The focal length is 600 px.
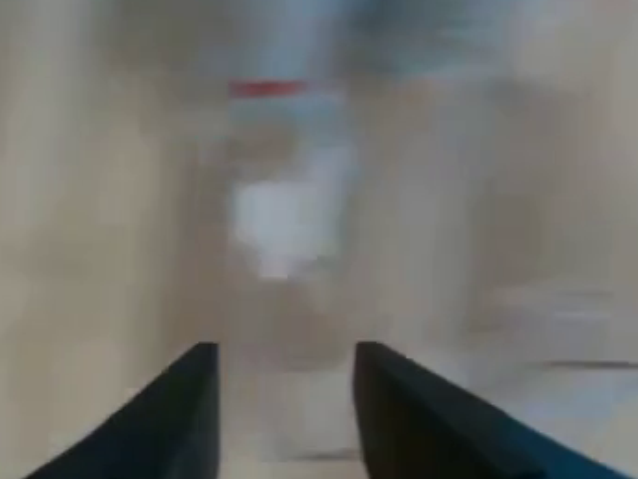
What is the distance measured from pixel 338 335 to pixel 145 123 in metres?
0.131

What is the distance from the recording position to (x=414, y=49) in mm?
290

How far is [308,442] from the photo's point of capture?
10.55 inches

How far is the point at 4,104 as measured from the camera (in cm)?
26.7

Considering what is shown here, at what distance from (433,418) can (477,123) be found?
0.234m

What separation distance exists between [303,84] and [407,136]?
0.053m

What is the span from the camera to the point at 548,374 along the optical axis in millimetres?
282

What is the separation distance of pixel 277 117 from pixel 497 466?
0.233 metres

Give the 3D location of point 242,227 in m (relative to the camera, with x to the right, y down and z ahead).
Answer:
(-0.036, -0.005, 0.274)

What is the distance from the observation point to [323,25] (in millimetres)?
287

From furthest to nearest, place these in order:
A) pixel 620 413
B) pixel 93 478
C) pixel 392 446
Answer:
pixel 620 413 > pixel 392 446 > pixel 93 478

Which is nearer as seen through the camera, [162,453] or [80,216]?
[162,453]

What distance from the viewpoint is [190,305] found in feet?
0.880

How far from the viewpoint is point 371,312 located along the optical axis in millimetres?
277

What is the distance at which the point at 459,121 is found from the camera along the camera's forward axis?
289mm

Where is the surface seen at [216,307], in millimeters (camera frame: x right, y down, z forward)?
(-47, 31, 269)

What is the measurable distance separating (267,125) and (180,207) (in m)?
0.055

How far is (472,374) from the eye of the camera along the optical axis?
10.97 inches

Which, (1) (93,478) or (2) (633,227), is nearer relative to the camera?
(1) (93,478)

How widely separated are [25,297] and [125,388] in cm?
6.2

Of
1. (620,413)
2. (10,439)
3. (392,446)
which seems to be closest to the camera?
(392,446)

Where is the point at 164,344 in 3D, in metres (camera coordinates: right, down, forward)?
(-0.070, 0.047, 0.265)

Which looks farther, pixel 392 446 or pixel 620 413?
pixel 620 413
